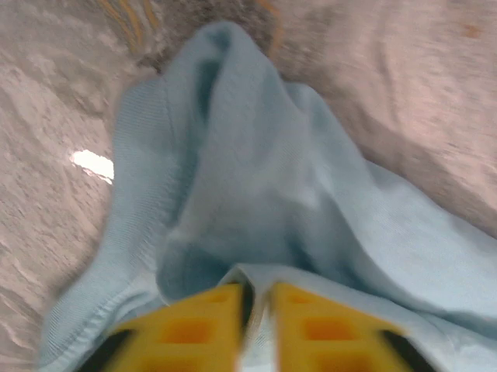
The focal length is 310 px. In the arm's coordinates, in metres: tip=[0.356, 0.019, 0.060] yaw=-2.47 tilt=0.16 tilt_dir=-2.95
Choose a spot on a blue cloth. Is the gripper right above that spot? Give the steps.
Blue cloth: pixel (238, 170)
Where the gripper would land: (256, 300)
Gap right in the picture ≈ -0.002 m
Gap up in the picture ≈ 0.028 m
Picture right, in the arm's axes = (cos(yaw), sin(yaw)) = (cos(-2.47), sin(-2.47)) = (-0.783, -0.622)
Picture up, in the arm's axes = (-sin(yaw), cos(yaw)) = (0.622, -0.783)
Move = gap right * picture right + gap up * picture up = -0.002 * (-0.783, -0.622) + 0.028 * (0.622, -0.783) = (0.019, -0.021) m
Goal = tip + move = (0.356, 0.019) + (0.019, -0.021) = (0.375, -0.002) m
Length of the move = sqrt(0.019^2 + (-0.021)^2) = 0.028 m
Lined up (within 0.02 m)? 0.028 >= 0.02, so no
